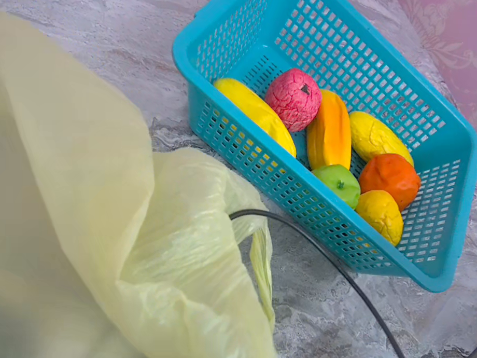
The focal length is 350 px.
How long is the teal basket in actual size?
~35.6 cm

